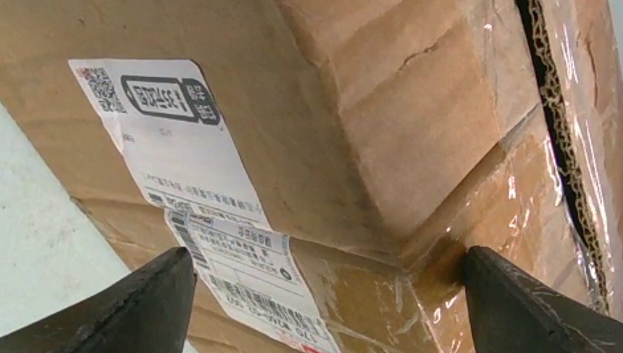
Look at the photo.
How far away from the viewer does the surface at [545, 185] sit? Round it. Don't use digits. sixteen centimetres
Tell me the distance from the camera to the surface at [468, 173]. Round it. Don't use digits. fourteen centimetres
In this image, is the surface at [366, 201] over 30 centimetres away from the camera? (yes/no) no
Depth reading at the surface at [361, 243]? Round it. Don't use digits. thirteen centimetres
How far away does the surface at [428, 288] sit from the point where this was shot? Round it. Don't use digits. thirteen centimetres
Please estimate how far the surface at [366, 201] lies from the surface at [545, 185]. Round it. Don't use digits. seven centimetres
